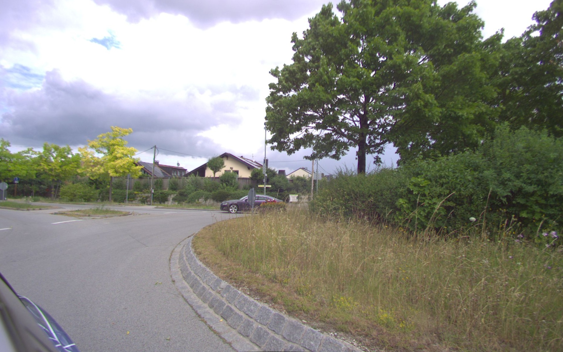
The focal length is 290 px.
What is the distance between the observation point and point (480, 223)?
5.38 metres

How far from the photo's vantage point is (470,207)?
5415 mm

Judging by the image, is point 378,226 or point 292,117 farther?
point 292,117

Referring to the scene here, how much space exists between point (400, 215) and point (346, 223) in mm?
1586

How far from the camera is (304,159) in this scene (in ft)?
44.1

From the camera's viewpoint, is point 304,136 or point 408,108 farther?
point 304,136

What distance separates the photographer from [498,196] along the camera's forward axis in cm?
513

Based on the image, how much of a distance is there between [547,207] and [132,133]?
3077 cm

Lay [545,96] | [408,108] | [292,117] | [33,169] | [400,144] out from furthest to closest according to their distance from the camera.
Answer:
[33,169] > [400,144] > [545,96] > [292,117] > [408,108]

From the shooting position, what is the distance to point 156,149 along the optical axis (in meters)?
33.3

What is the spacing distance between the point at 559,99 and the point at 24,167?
4929 cm

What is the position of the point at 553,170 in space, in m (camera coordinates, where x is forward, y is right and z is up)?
(4.82, 4.55, 0.07)

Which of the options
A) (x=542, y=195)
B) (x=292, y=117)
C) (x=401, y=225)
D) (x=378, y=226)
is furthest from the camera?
(x=292, y=117)

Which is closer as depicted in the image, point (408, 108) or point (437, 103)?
point (437, 103)

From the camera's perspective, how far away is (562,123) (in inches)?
459

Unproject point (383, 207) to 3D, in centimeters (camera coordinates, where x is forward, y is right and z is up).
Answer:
(647, 236, -69)

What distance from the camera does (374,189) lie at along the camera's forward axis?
7350mm

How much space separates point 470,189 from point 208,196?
27.6 m

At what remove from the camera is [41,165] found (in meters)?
29.8

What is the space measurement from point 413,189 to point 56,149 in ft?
120

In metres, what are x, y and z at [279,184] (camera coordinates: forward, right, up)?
(31.24, 0.25, -1.02)

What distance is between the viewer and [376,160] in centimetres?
936

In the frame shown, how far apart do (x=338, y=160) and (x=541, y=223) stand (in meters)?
8.75
